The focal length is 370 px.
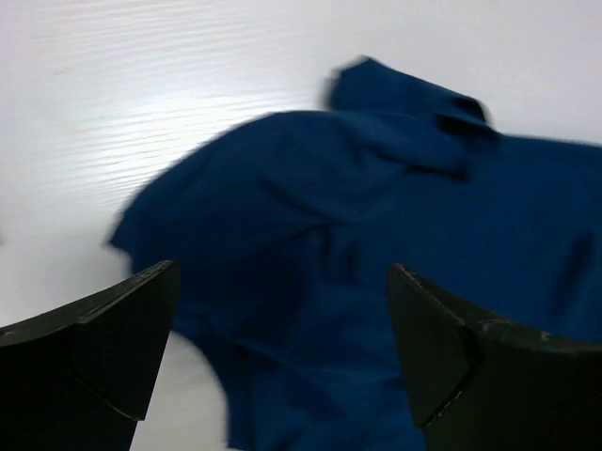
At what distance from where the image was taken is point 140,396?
0.373ft

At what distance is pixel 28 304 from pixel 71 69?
5.94 inches

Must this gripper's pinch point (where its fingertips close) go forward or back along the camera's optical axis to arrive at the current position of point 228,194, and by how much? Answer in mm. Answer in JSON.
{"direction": "forward", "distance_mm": 97}

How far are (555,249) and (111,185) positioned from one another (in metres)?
0.370

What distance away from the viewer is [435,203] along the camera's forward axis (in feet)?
0.967

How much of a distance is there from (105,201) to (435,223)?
0.798ft

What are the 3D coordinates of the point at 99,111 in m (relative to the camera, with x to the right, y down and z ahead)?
(-0.124, -0.075, 0.233)

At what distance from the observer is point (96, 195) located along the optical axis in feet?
0.778

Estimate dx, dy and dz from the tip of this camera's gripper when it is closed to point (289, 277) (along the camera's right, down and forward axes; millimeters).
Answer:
(2, 19, 120)

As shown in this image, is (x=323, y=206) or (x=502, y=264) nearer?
(x=323, y=206)

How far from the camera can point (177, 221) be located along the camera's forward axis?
0.801 ft

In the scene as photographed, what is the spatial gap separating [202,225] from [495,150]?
0.798 ft

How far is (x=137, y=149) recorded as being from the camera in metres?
0.240

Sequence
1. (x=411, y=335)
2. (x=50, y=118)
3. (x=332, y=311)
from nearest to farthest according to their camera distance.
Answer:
(x=411, y=335), (x=50, y=118), (x=332, y=311)

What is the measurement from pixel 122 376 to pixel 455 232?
27.2 cm

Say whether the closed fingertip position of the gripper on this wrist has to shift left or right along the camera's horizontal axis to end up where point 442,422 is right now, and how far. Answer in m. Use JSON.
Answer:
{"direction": "right", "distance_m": 0.043}

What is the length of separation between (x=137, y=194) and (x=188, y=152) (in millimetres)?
43

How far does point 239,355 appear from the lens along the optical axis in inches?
10.49

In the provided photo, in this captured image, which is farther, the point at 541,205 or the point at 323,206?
the point at 541,205

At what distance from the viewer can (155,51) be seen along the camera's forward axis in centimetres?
23.7

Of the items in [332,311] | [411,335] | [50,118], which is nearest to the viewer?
[411,335]

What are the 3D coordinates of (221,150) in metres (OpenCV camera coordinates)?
(-0.048, -0.052, 0.245)

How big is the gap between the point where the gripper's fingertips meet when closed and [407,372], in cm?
6.0

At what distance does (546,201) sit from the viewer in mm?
324

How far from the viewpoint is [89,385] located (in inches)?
3.41

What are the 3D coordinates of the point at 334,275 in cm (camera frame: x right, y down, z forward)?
(3.0, 3.5, 27.8)

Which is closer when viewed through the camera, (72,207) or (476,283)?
(72,207)
